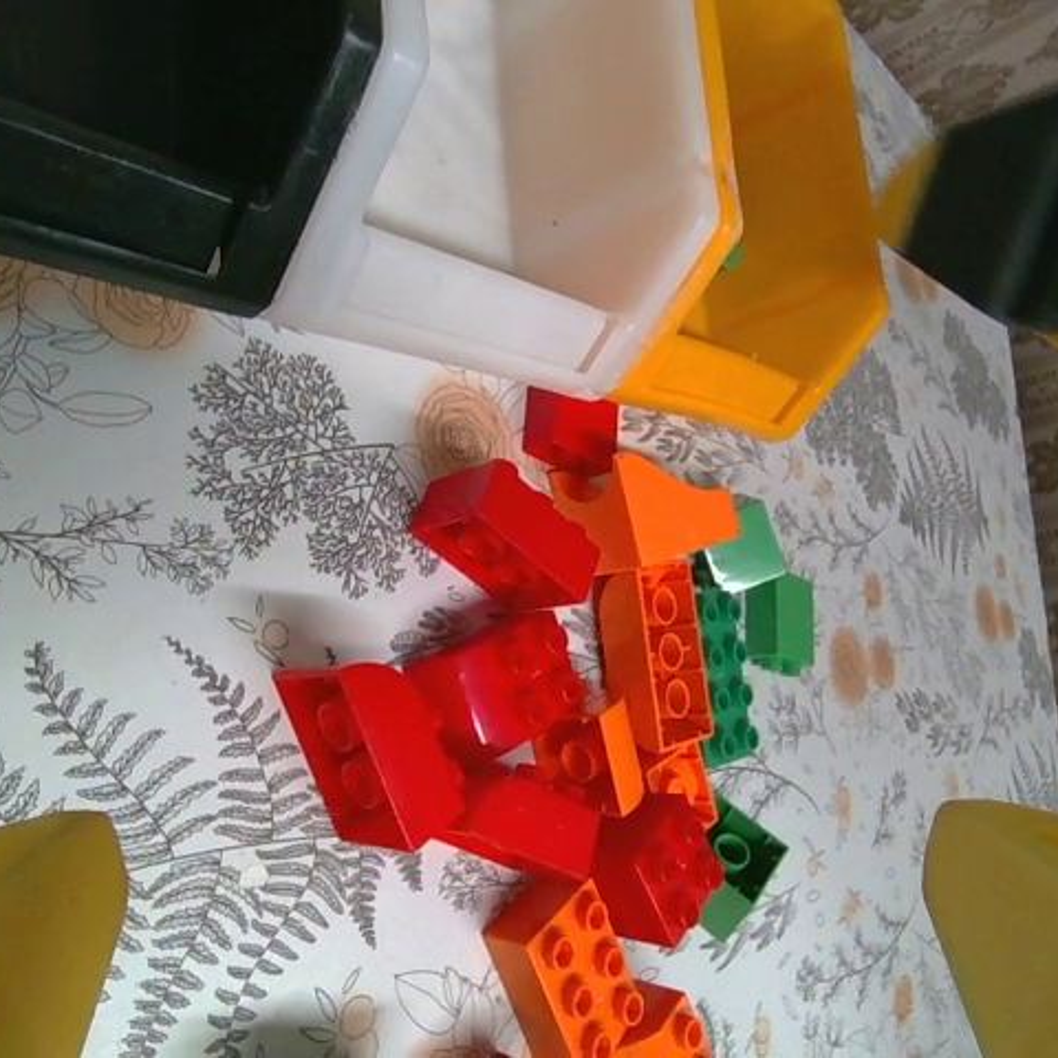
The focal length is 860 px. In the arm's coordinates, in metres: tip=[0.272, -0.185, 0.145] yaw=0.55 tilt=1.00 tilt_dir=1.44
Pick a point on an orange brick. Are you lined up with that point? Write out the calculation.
Orange brick: pixel (560, 964)
Going straight down, the gripper lands at: (98, 807)
Gap right in the image: about 0.123 m
Gap up in the image: about -0.047 m
Image right, in the arm's axes = (cos(yaw), sin(yaw)) = (cos(0.55), sin(0.55)) = (0.853, 0.523)
Image up, in the arm's axes = (-sin(yaw), cos(yaw)) = (-0.523, 0.853)
Move = gap right * image right + gap up * image up = 0.123 * (0.853, 0.523) + (-0.047) * (-0.523, 0.853) = (0.130, 0.024) m
Target = tip + move = (0.272, -0.185) + (0.130, 0.024) = (0.402, -0.161) m
Length of the move = sqrt(0.130^2 + 0.024^2) = 0.132 m
Lined up (within 0.02 m)? 0.132 >= 0.02, so no
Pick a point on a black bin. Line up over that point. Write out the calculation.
Black bin: pixel (67, 126)
Going straight down, the gripper lands at: (98, 807)
Gap right in the image: about -0.035 m
Gap up in the image: about 0.126 m
Image right, in the arm's axes = (cos(yaw), sin(yaw)) = (cos(0.55), sin(0.55)) = (0.853, 0.523)
Image up, in the arm's axes = (-sin(yaw), cos(yaw)) = (-0.523, 0.853)
Move = gap right * image right + gap up * image up = -0.035 * (0.853, 0.523) + 0.126 * (-0.523, 0.853) = (-0.096, 0.089) m
Target = tip + move = (0.272, -0.185) + (-0.096, 0.089) = (0.176, -0.096) m
Length of the move = sqrt((-0.096)^2 + 0.089^2) = 0.131 m
Lined up before moving (within 0.02 m)? 0.131 >= 0.02, so no
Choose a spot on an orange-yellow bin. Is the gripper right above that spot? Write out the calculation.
Orange-yellow bin: pixel (776, 329)
Going straight down, the gripper lands at: (98, 807)
Gap right in the image: about 0.242 m
Gap up in the image: about 0.184 m
Image right, in the arm's axes = (cos(yaw), sin(yaw)) = (cos(0.55), sin(0.55)) = (0.853, 0.523)
Image up, in the arm's axes = (-sin(yaw), cos(yaw)) = (-0.523, 0.853)
Move = gap right * image right + gap up * image up = 0.242 * (0.853, 0.523) + 0.184 * (-0.523, 0.853) = (0.110, 0.284) m
Target = tip + move = (0.272, -0.185) + (0.110, 0.284) = (0.382, 0.099) m
Length of the move = sqrt(0.110^2 + 0.284^2) = 0.305 m
Lined up (within 0.02 m)? 0.305 >= 0.02, so no
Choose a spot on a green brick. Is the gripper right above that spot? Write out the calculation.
Green brick: pixel (748, 560)
Going straight down, the gripper lands at: (98, 807)
Gap right in the image: about 0.226 m
Gap up in the image: about 0.083 m
Image right, in the arm's axes = (cos(yaw), sin(yaw)) = (cos(0.55), sin(0.55)) = (0.853, 0.523)
Image up, in the arm's axes = (-sin(yaw), cos(yaw)) = (-0.523, 0.853)
Move = gap right * image right + gap up * image up = 0.226 * (0.853, 0.523) + 0.083 * (-0.523, 0.853) = (0.149, 0.189) m
Target = tip + move = (0.272, -0.185) + (0.149, 0.189) = (0.421, 0.004) m
Length of the move = sqrt(0.149^2 + 0.189^2) = 0.241 m
Lined up (within 0.02 m)? 0.241 >= 0.02, so no
